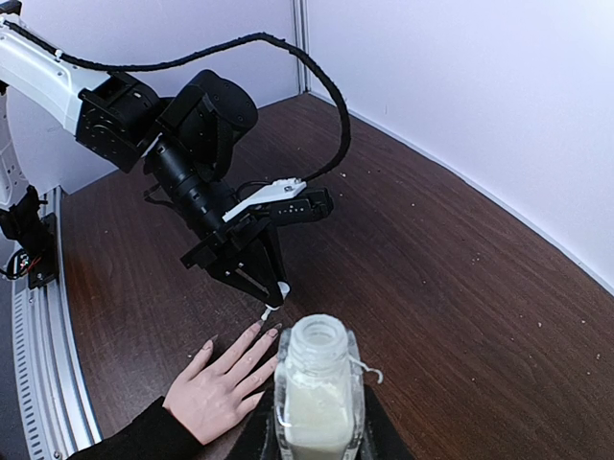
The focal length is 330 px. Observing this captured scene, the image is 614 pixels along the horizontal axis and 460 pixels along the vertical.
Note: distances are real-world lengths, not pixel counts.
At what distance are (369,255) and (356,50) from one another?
1.652 ft

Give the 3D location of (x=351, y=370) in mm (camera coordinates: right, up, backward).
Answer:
(9, -32, -69)

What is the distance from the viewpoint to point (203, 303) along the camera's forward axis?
16.21 inches

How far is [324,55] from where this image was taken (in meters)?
0.774

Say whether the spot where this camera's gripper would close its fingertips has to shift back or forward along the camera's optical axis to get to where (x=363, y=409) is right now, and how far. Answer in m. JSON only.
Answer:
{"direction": "back", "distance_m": 0.025}

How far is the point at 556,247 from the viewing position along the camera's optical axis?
447 mm

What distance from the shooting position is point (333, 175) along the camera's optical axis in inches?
23.14

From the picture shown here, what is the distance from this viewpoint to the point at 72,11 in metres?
0.438

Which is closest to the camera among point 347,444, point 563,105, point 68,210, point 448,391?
point 347,444

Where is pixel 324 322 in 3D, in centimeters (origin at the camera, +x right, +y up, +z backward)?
(0.3, -2.2, -7.3)

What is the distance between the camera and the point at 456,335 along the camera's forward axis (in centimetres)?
36.4

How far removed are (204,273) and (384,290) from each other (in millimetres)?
250

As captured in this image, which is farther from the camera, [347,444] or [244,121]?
[244,121]

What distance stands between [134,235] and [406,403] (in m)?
0.486

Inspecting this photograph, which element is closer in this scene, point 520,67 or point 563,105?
point 563,105

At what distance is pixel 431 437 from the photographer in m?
0.282

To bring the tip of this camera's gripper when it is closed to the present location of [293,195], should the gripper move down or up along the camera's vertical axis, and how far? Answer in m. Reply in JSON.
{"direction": "up", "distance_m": 0.081}

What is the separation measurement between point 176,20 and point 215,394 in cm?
73.4

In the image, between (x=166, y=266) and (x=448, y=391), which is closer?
(x=448, y=391)

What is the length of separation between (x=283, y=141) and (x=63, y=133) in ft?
1.699

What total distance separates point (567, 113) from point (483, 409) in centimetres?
43.5

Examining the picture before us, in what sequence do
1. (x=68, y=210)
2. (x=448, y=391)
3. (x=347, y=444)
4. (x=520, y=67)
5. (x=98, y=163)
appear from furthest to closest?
1. (x=98, y=163)
2. (x=68, y=210)
3. (x=520, y=67)
4. (x=448, y=391)
5. (x=347, y=444)

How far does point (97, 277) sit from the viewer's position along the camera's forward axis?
441 millimetres

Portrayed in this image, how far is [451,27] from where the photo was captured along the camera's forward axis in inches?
18.20

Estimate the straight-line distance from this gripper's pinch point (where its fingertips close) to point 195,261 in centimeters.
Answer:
22.6

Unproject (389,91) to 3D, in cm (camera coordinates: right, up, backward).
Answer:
(17.2, 30.3, -66.7)

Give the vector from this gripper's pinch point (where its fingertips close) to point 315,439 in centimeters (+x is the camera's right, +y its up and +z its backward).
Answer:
(-0.1, 0.8, 3.1)
